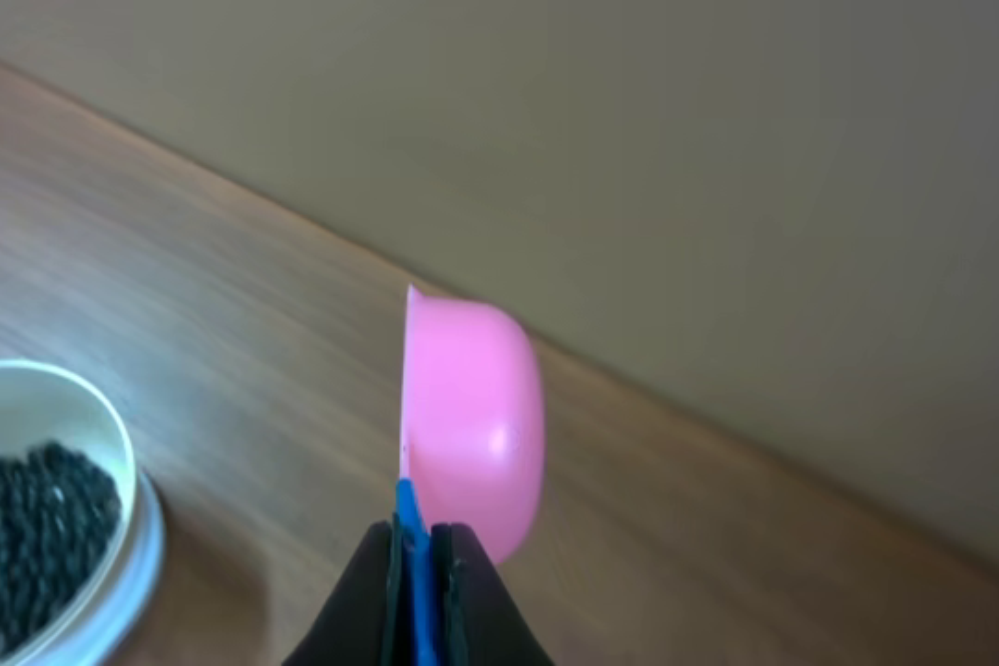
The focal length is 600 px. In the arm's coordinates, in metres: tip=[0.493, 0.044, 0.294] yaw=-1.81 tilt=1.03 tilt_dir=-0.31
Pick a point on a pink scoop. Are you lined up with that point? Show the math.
Pink scoop: at (472, 406)
Going straight down, the gripper lands: below the image
Offset right in the image: about 0.013 m
Offset up in the image: about 0.035 m
Image right, in the arm's axes = (cos(yaw), sin(yaw)) = (cos(-1.81), sin(-1.81)) = (-0.237, -0.972)
Image up, in the arm's axes = (-sin(yaw), cos(yaw)) = (0.972, -0.237)
Move = offset right * image right + offset up * image up = 0.013 * (-0.237, -0.972) + 0.035 * (0.972, -0.237) = (0.031, -0.021) m
Goal = tip + move = (0.493, 0.044) + (0.031, -0.021) = (0.524, 0.023) m
Length of the move = sqrt(0.031^2 + (-0.021)^2) = 0.037 m
Lined up (within 0.02 m)? 0.037 >= 0.02, so no
